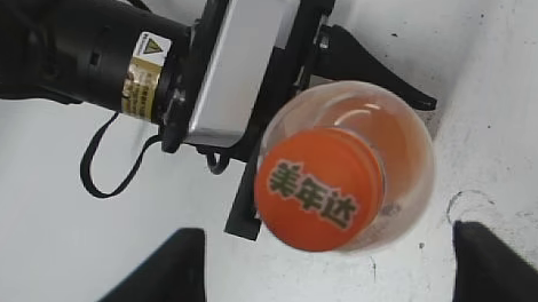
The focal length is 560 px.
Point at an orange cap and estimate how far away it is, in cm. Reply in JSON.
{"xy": [321, 188], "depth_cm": 13.6}
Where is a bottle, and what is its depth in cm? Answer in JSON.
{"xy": [346, 174], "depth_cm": 13.6}
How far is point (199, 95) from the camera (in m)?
0.221
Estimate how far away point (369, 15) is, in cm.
35.9
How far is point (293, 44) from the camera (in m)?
0.301
